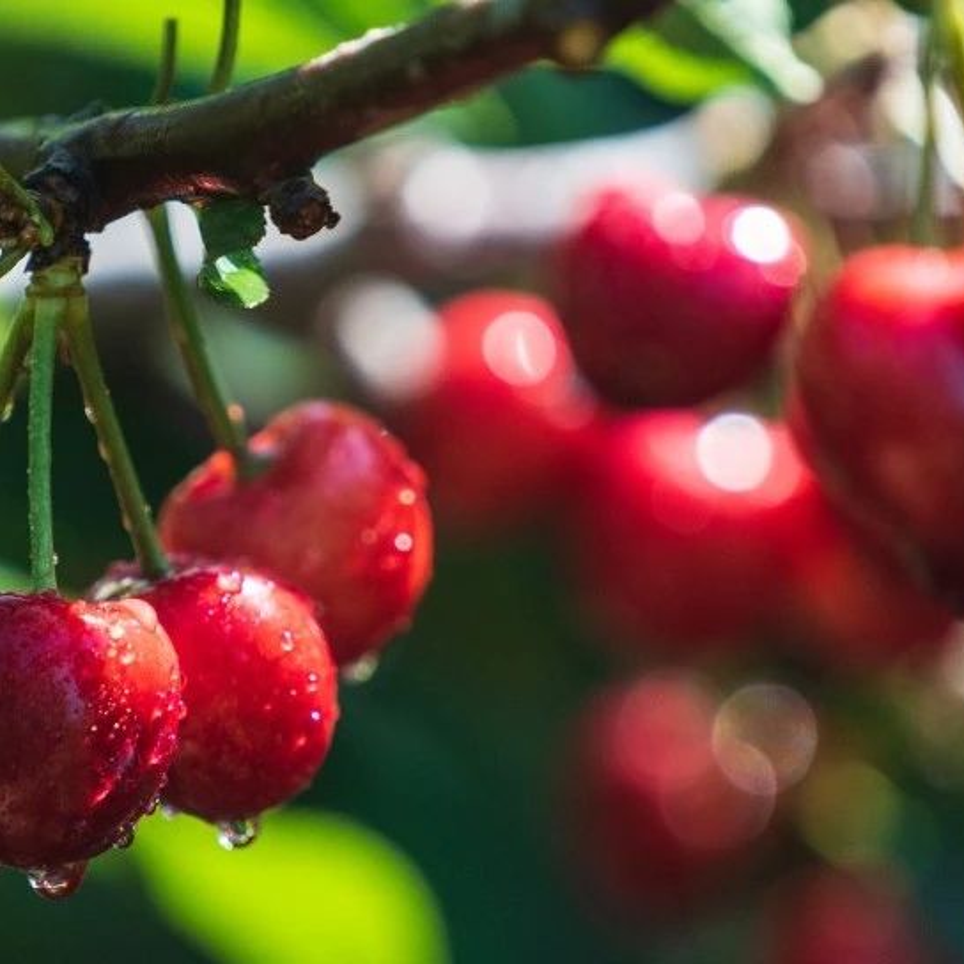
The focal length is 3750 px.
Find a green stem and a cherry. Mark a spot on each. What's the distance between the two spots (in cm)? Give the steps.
Green stem: pixel (45, 422), depth ≈ 29.5 cm
Cherry: pixel (52, 729), depth ≈ 28.7 cm
Difference in the image plane ≈ 2.4 cm
Depth difference = 29.5 − 28.7 = 0.8 cm
Straight-line distance = √(difference in the image plane² + depth difference²) = √(2.4² + 0.8²) = 2.5 cm
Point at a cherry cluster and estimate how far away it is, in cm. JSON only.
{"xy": [126, 665], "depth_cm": 29.0}
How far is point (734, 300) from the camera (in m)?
0.410
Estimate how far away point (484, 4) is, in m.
0.292
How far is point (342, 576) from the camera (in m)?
0.333
